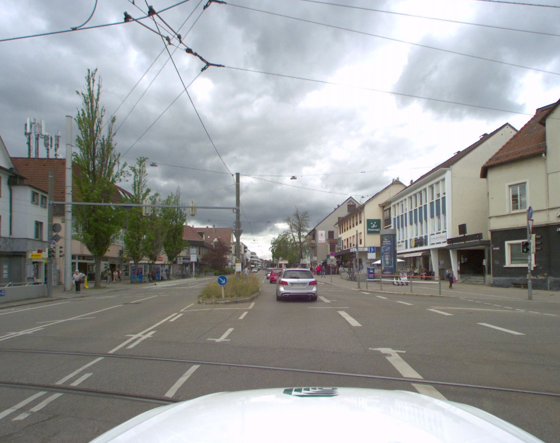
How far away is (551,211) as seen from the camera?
775 inches

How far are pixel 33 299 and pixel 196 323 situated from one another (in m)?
15.5

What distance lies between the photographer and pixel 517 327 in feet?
23.3

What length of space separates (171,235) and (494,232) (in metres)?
41.5

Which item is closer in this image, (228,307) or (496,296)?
(228,307)

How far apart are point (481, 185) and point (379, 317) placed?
2596 cm

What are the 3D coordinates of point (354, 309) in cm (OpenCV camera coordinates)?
(255, 293, 1075)

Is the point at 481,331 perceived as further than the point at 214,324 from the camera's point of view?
No

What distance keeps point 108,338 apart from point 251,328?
303 cm

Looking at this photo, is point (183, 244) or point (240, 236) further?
point (183, 244)

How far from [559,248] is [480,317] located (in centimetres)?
1581

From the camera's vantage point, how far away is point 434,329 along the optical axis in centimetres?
696

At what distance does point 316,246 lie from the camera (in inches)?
3016

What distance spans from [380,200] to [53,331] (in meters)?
43.1

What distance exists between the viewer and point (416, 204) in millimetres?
36239

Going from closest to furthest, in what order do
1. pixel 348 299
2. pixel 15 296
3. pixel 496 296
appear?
pixel 348 299, pixel 496 296, pixel 15 296

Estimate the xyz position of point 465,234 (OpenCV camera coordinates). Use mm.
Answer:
(16455, 1171, 28130)

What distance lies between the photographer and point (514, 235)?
21.5m

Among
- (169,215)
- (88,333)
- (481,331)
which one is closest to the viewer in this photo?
(481,331)

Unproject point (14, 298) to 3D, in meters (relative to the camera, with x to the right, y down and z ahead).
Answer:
(-13.89, 4.12, 18.34)

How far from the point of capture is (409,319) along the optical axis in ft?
27.4

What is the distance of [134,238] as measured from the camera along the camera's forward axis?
126 feet

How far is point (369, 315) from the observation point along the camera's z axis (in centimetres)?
933
